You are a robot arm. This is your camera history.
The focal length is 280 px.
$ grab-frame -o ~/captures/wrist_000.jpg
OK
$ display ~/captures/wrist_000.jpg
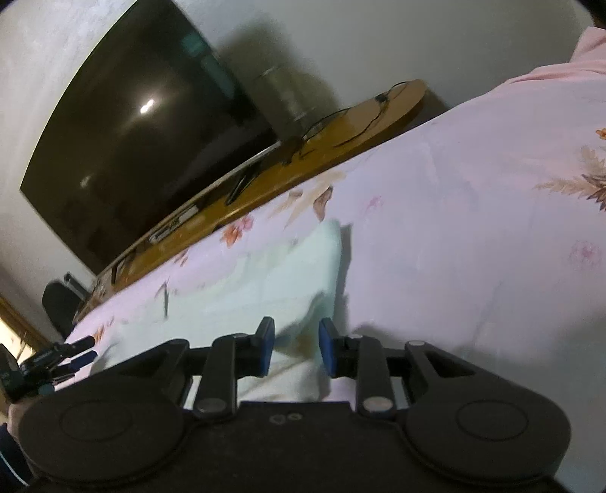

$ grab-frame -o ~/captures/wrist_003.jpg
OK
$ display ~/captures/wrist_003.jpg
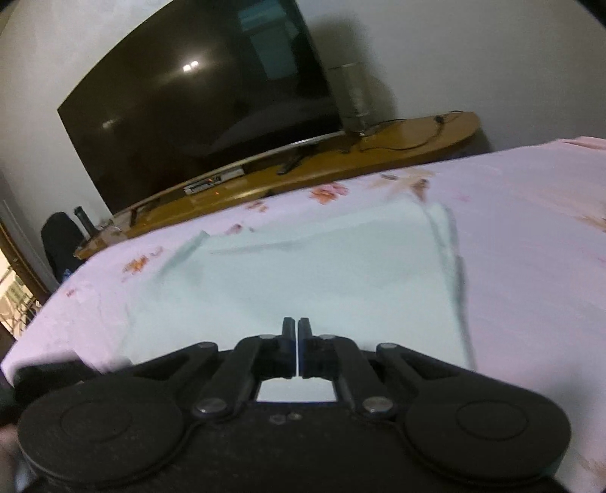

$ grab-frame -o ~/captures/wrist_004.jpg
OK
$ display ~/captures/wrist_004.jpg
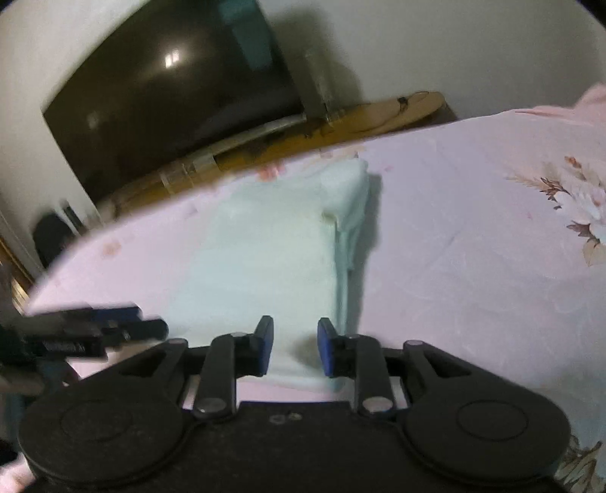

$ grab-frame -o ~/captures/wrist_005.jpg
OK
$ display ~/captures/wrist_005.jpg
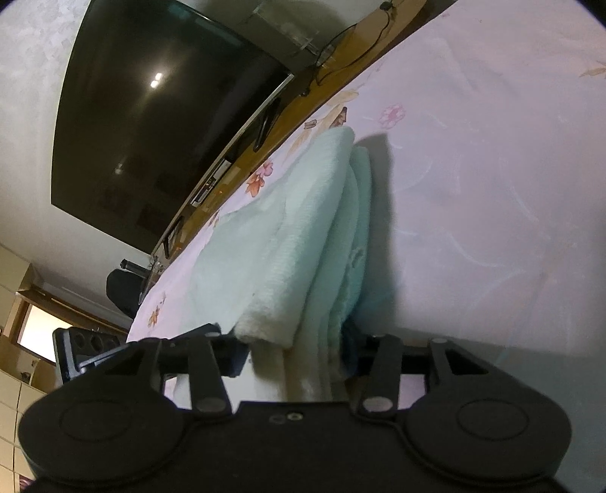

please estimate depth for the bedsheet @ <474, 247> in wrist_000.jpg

Looking through the camera, the bedsheet @ <474, 247> in wrist_000.jpg is about 0.160 m away.

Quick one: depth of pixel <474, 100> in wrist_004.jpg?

In camera coordinates, pixel <474, 100> in wrist_004.jpg has a depth of 0.865 m.

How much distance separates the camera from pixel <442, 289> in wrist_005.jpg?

Looking through the camera, pixel <442, 289> in wrist_005.jpg is about 0.110 m away.

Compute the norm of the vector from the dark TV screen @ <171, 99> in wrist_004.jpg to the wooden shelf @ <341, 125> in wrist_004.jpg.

The estimated distance from the wooden shelf @ <341, 125> in wrist_004.jpg to the dark TV screen @ <171, 99> in wrist_004.jpg is 0.619 m.

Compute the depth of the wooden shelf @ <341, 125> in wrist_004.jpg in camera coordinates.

The distance between the lens and the wooden shelf @ <341, 125> in wrist_004.jpg is 0.856 m.

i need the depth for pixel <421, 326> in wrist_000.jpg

The estimated depth of pixel <421, 326> in wrist_000.jpg from the camera is 0.146 m.

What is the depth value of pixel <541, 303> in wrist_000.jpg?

Pixel <541, 303> in wrist_000.jpg is at a depth of 0.107 m.

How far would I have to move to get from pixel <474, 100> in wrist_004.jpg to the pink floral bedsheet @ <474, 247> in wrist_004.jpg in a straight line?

Between pixel <474, 100> in wrist_004.jpg and the pink floral bedsheet @ <474, 247> in wrist_004.jpg, the distance is 1.086 m.

